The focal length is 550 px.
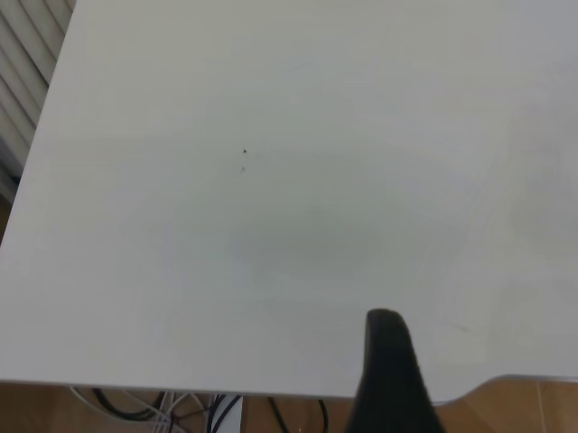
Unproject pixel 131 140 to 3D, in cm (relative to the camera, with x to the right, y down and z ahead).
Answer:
(-16.5, -8.4, 56.2)

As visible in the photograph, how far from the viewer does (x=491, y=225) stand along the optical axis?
1.694ft

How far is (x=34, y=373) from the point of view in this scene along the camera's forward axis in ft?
1.514

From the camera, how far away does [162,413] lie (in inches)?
47.06

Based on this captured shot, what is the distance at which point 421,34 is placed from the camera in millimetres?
617

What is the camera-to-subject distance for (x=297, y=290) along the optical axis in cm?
49.1

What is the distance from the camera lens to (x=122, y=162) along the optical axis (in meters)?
0.550

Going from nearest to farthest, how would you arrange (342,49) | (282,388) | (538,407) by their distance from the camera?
(282,388)
(342,49)
(538,407)

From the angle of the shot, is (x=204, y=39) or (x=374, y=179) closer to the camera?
(x=374, y=179)

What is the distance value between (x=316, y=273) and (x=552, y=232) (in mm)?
220

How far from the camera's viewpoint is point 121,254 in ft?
1.666

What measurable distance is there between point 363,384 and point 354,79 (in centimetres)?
53.1

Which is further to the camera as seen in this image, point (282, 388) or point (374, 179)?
point (374, 179)

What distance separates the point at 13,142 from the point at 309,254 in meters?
0.649

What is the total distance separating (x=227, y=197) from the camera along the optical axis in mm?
533

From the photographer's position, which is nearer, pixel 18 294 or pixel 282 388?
pixel 282 388

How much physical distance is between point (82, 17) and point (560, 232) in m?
0.556

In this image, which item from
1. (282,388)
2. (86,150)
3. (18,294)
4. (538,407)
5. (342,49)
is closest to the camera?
(282,388)

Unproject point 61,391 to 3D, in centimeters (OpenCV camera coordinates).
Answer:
(-52.0, 37.6, 124.7)

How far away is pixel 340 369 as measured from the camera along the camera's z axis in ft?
0.327

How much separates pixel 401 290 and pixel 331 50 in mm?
281

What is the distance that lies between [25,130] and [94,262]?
0.521m

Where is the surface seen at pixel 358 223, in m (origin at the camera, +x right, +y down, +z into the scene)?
(0.060, 0.000, 0.518)
